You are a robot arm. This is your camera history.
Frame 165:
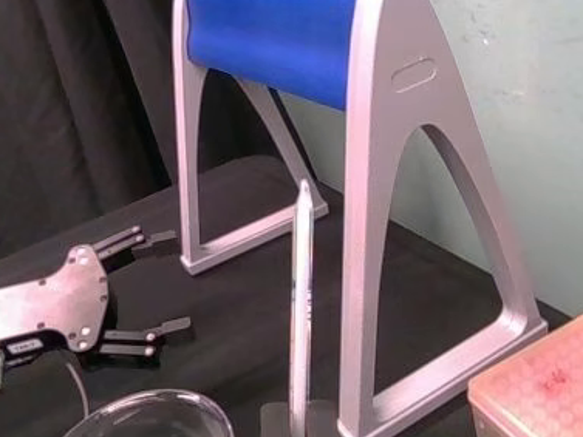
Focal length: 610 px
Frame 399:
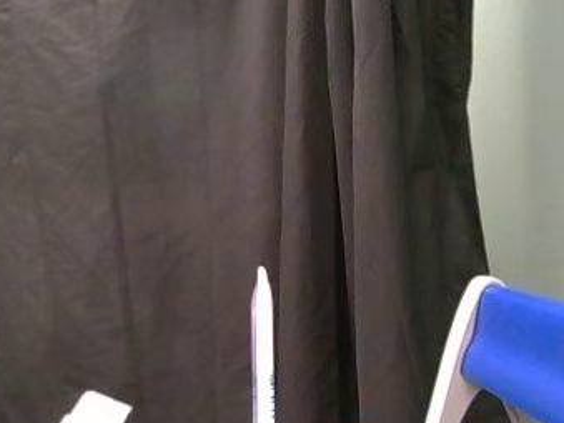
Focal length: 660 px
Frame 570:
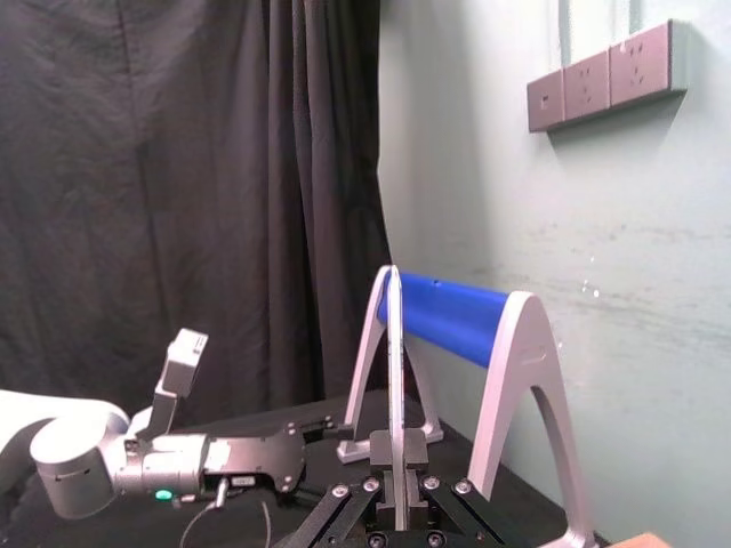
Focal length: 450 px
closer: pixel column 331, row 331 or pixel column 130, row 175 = pixel column 331, row 331
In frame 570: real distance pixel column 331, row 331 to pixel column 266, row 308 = 26.1 cm
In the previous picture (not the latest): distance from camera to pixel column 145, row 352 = 125.3 cm
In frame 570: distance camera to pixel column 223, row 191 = 124.7 cm
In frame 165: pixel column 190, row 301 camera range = 57.6 cm
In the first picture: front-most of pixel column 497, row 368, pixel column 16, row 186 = pixel column 497, row 368
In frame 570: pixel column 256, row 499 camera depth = 56.6 cm
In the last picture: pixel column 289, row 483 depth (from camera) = 41.5 cm
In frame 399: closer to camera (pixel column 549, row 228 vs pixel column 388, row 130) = pixel column 388, row 130
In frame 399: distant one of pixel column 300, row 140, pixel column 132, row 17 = pixel column 132, row 17
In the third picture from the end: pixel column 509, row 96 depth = 77.8 cm
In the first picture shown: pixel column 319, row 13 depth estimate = 33.9 cm
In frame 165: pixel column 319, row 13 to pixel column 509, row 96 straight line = 51.2 cm
